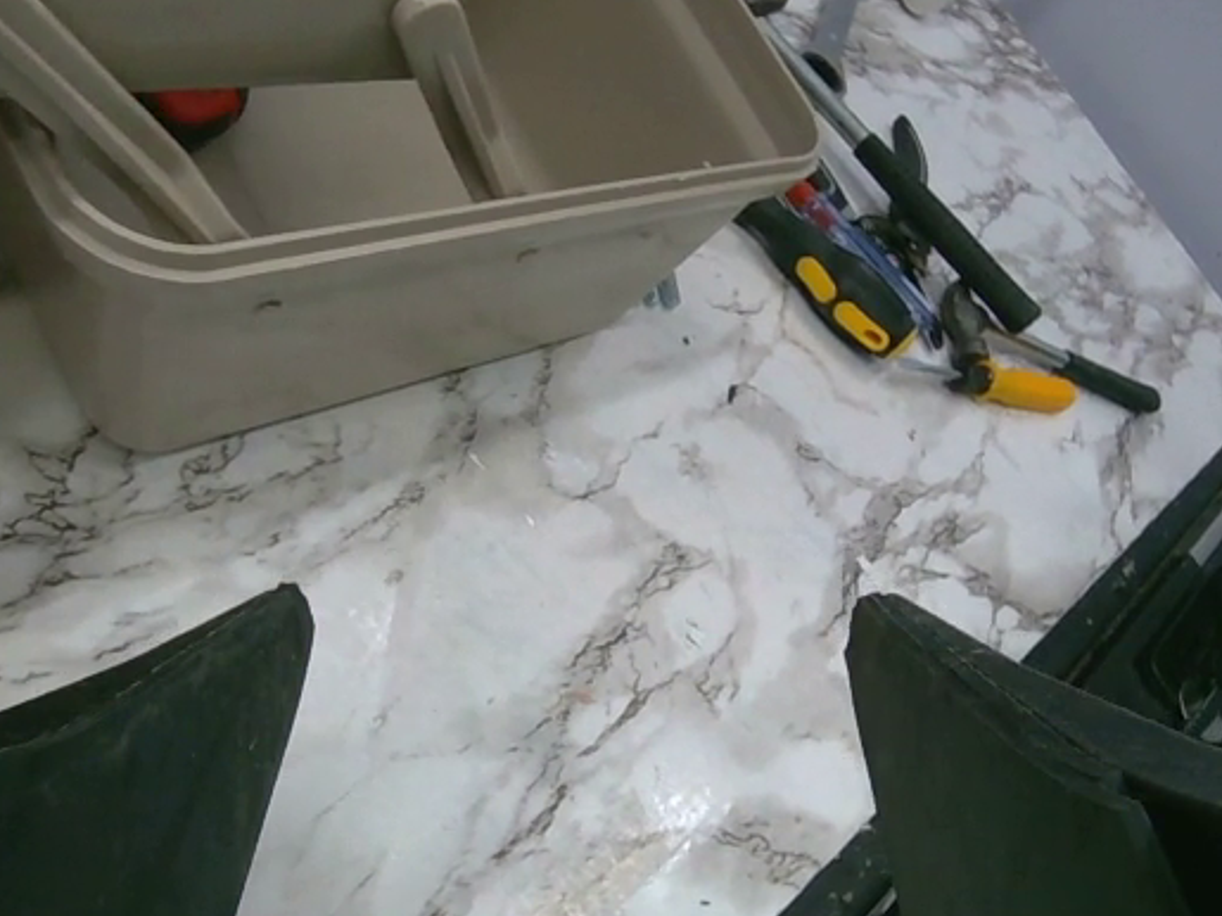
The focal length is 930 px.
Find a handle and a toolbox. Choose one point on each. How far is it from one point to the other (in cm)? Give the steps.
Handle: at (912, 195), depth ≈ 47.1 cm
Toolbox: at (368, 259), depth ≈ 18.6 cm
Gap in the image plane ≈ 22.6 cm
Depth gap = 47.1 − 18.6 = 28.5 cm
Distance = √(gap in the image plane² + depth gap²) = √(22.6² + 28.5²) = 36.4 cm
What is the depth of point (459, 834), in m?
0.253
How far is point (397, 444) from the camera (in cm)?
29.3
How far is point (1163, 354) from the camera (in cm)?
59.4
